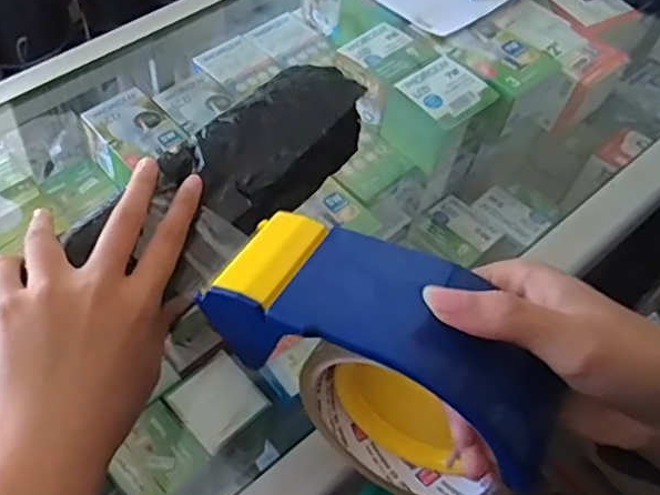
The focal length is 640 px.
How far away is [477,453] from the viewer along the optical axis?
246mm

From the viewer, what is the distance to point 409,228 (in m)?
0.604

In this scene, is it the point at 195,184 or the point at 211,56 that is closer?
the point at 195,184

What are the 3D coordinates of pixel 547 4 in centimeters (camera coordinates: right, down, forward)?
(19.4, -22.3, 61.4)

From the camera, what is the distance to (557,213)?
0.621 metres

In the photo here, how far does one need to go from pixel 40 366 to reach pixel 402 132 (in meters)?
0.375

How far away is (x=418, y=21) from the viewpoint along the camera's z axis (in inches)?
22.03

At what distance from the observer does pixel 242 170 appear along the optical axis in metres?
0.337

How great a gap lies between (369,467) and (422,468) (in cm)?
2.2

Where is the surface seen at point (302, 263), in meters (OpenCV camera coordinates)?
(-0.013, 0.006, 0.272)

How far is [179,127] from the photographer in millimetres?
552

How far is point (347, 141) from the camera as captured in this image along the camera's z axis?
1.338ft

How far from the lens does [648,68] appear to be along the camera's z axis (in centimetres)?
75.4

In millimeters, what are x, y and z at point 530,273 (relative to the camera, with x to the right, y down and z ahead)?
(77, 10, 270)

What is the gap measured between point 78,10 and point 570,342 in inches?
52.55

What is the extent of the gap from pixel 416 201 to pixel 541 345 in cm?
36.0

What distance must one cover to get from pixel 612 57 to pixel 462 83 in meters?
0.143

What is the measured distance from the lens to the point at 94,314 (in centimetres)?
26.0

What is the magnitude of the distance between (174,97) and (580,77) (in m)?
0.346

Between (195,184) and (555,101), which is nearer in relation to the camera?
(195,184)
